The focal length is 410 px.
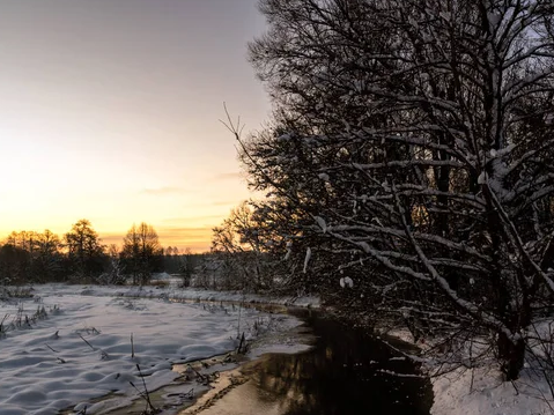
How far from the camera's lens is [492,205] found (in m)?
4.06

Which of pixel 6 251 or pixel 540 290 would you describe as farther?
pixel 6 251

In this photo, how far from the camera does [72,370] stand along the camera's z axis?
8146 millimetres

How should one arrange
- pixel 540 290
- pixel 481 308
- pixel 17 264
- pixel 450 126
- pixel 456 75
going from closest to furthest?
pixel 456 75 < pixel 481 308 < pixel 450 126 < pixel 540 290 < pixel 17 264

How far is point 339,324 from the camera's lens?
1677 cm

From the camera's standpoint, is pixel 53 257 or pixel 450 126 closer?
pixel 450 126

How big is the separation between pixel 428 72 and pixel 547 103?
147 cm

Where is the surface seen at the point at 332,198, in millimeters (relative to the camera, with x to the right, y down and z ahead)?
(781, -129, 5754)

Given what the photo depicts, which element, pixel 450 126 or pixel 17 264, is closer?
pixel 450 126

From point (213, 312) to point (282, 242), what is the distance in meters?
14.2

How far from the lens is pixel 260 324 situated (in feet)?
52.6

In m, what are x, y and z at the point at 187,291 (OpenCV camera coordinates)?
(-7.77, 7.36, 34.98)

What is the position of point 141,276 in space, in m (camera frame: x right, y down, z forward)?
(-17.20, 8.82, 50.86)

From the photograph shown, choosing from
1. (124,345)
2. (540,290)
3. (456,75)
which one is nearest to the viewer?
(456,75)

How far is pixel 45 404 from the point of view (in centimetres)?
638

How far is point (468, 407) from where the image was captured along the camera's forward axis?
5.49 m

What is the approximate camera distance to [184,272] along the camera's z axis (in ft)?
138

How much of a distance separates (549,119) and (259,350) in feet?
31.0

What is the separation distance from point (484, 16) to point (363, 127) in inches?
69.6

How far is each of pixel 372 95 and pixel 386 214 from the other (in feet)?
5.75

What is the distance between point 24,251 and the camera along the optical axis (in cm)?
5989

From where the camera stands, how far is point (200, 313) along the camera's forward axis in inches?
701

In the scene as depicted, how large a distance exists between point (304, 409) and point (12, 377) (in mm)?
5404
